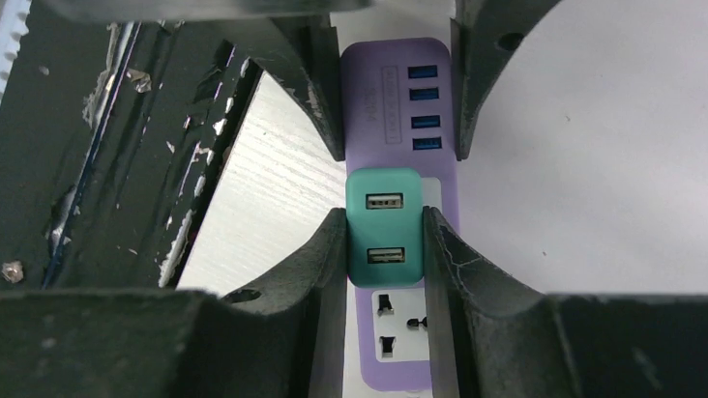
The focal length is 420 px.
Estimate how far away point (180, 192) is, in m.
0.222
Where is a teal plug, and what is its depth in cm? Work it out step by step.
Position in the image: (383, 190)
Endpoints: (383, 168), (385, 286)
Span in pixels = √((385 - 383)² + (286 - 168)²) = 118 px
Physical span ≈ 3.9 cm
Distance = focal length · physical span / span in pixels = 420 · 3.9 / 118 = 13.9 cm
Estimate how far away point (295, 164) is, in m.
0.219
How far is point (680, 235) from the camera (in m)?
0.215
